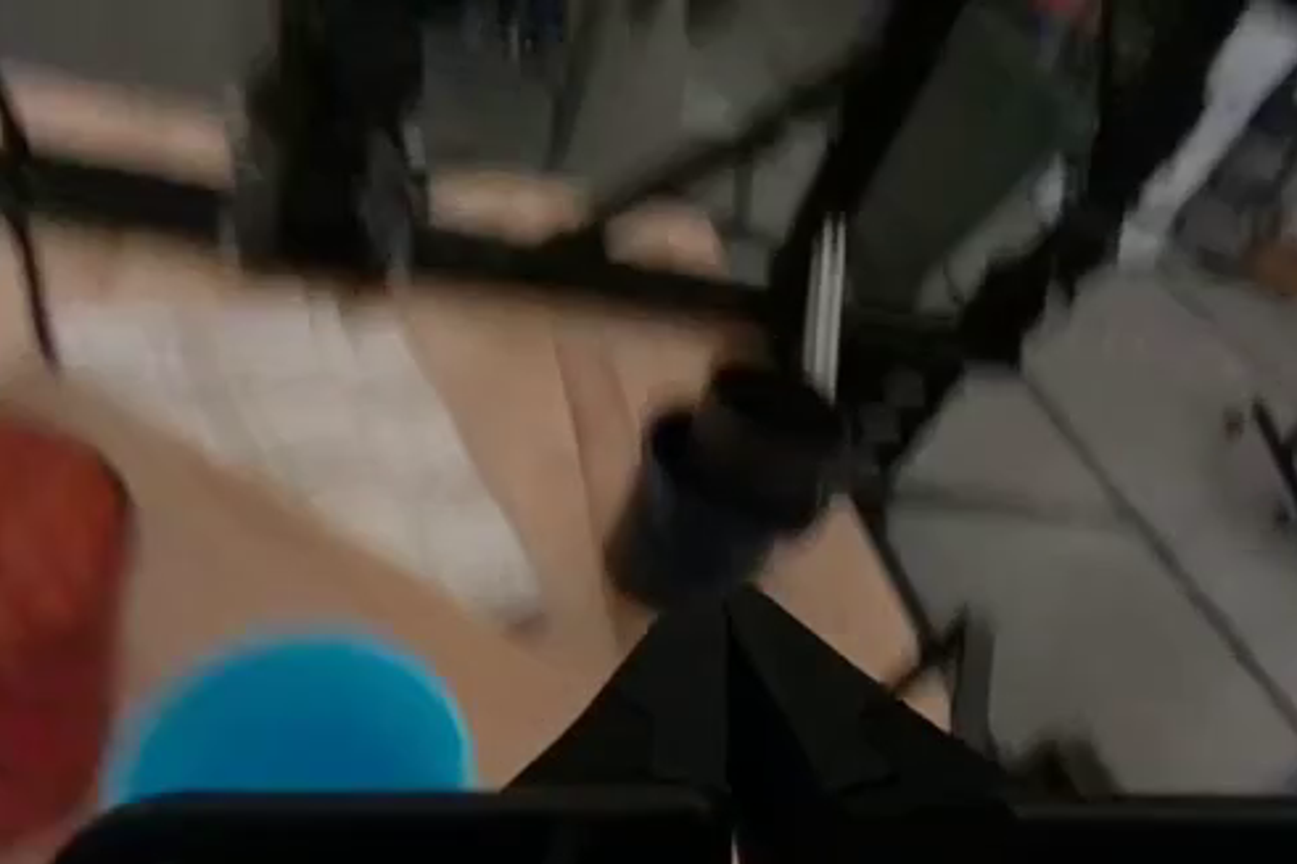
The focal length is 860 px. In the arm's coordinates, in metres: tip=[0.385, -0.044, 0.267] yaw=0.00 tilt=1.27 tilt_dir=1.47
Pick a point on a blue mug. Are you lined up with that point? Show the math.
Blue mug: pixel (291, 720)
Spot straight below the gripper: below the picture
Error right in the picture ≈ -0.074 m
Error up in the picture ≈ 0.077 m
Picture right, in the arm's axes = (cos(yaw), sin(yaw)) = (cos(0.00), sin(0.00)) = (1.000, 0.000)
Picture up, in the arm's axes = (-sin(yaw), cos(yaw)) = (0.000, 1.000)
Move = error right · picture right + error up · picture up = -0.074 · (1.000, 0.000) + 0.077 · (0.000, 1.000) = (-0.074, 0.077) m
New position = tip + move = (0.385, -0.044) + (-0.074, 0.077) = (0.311, 0.033) m
Length of the move = √((-0.074)² + 0.077²) = 0.107 m
Lined up (within 0.02 m)? 0.107 ≥ 0.02, so no
